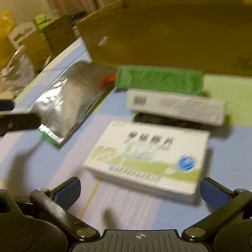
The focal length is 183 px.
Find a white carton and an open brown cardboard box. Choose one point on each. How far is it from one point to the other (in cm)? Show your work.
White carton: at (175, 105), depth ≈ 20.7 cm
Open brown cardboard box: at (180, 37), depth ≈ 26.0 cm
Gap in the image plane ≈ 12.4 cm
Depth gap = 26.0 - 20.7 = 5.3 cm
Distance = √(gap in the image plane² + depth gap²) = √(12.4² + 5.3²) = 13.5 cm
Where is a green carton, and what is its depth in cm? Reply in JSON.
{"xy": [161, 79], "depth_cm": 21.6}
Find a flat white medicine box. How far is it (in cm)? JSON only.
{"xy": [148, 158], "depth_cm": 17.5}
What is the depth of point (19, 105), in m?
0.391
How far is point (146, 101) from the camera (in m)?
0.221
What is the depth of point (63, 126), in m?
0.251
